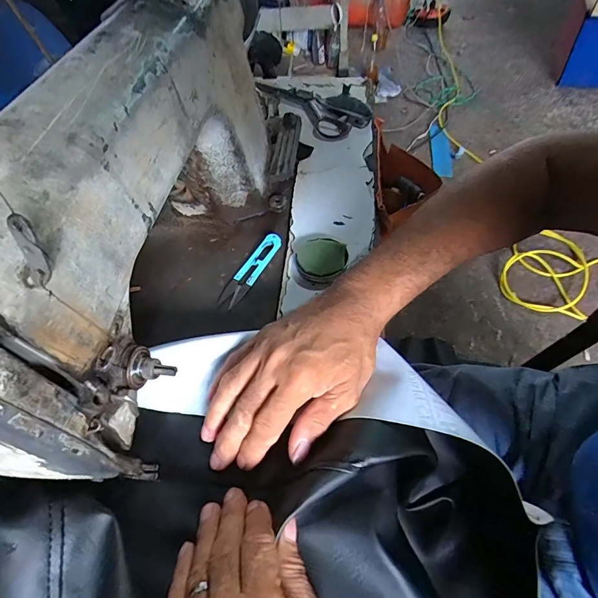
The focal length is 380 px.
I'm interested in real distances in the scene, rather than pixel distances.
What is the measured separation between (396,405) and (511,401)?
0.930 ft

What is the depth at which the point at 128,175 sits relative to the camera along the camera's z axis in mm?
202

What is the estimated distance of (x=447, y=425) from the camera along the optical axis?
274 millimetres

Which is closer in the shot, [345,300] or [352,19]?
[345,300]

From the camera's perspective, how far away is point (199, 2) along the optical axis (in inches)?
11.34

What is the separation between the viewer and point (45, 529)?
22.8 centimetres

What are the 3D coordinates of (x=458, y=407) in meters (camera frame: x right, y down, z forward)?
(0.202, 0.137, 0.479)

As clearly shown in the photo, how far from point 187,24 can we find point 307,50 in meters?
2.345

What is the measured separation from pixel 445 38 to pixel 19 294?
265.6 centimetres

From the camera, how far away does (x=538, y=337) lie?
114.7 centimetres

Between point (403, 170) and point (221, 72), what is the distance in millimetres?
320

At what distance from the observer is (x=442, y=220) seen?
337mm

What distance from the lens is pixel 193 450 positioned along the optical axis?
0.306 metres

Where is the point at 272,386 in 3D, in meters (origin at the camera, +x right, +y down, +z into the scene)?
(-0.020, 0.065, 0.280)

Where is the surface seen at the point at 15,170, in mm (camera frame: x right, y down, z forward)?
(-116, -52, 155)

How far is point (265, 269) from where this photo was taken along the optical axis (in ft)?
1.347

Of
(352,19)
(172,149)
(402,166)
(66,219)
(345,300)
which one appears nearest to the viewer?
(66,219)

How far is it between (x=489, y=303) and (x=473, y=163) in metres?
0.714

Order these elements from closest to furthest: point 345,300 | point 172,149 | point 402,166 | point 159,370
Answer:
point 159,370
point 172,149
point 345,300
point 402,166

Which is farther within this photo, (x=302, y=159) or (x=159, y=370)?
(x=302, y=159)

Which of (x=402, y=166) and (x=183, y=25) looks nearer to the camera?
(x=183, y=25)

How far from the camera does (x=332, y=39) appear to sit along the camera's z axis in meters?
2.085

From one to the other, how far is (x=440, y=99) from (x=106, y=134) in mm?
1986
